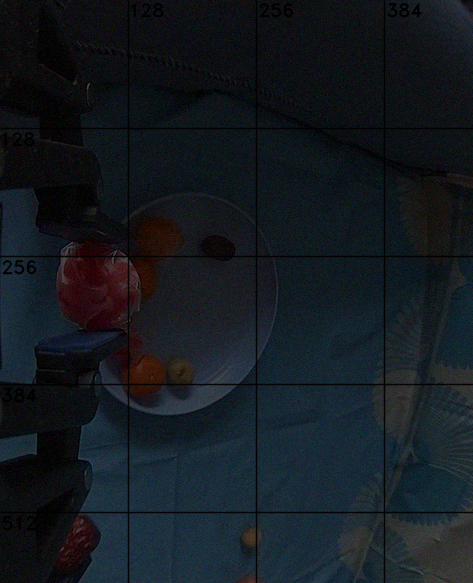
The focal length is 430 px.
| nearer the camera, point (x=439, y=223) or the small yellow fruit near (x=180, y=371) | The small yellow fruit near (x=180, y=371) |
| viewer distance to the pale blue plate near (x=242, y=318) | 16.6 in |
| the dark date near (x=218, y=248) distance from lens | 15.1 in |
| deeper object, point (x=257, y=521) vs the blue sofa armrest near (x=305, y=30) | Point (x=257, y=521) |
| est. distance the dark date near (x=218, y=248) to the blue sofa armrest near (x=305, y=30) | 7.9 in |
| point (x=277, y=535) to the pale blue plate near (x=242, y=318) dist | 13.7 in |
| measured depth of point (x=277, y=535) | 21.3 in |
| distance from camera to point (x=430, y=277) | 24.7 in |
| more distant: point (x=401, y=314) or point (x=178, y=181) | Point (x=401, y=314) |
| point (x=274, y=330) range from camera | 18.5 in |
